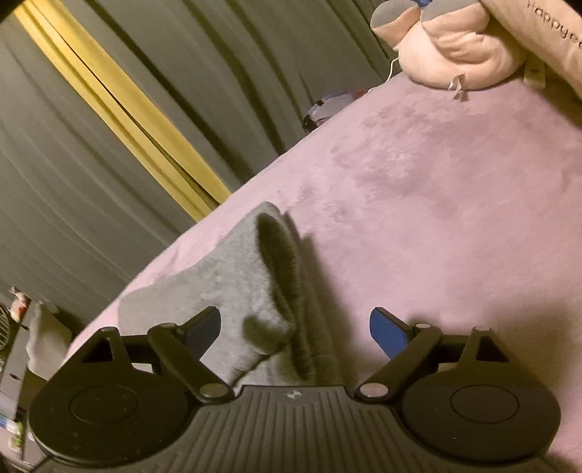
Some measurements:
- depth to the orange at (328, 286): No orange visible.
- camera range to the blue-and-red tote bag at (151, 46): Can't see any blue-and-red tote bag.
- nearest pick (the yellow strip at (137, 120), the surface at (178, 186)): The yellow strip at (137, 120).
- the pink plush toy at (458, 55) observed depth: 240 millimeters.
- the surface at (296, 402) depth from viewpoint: 54 millimeters.
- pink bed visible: YES.
